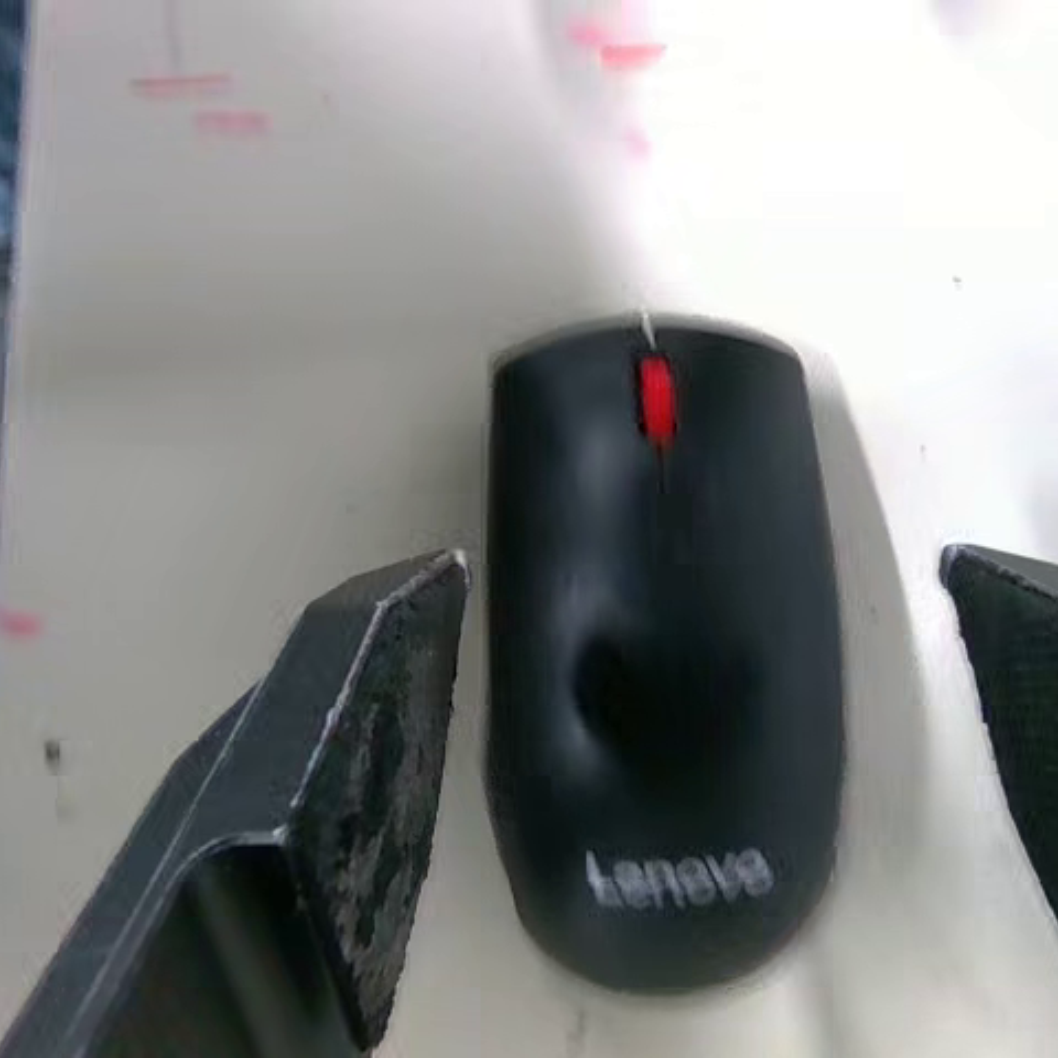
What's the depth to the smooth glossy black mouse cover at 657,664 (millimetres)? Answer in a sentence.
The estimated depth of the smooth glossy black mouse cover at 657,664 from the camera is 132 mm.
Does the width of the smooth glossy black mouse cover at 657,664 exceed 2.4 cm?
yes
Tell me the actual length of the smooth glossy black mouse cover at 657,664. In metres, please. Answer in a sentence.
In real life, the smooth glossy black mouse cover at 657,664 is about 0.105 m long.
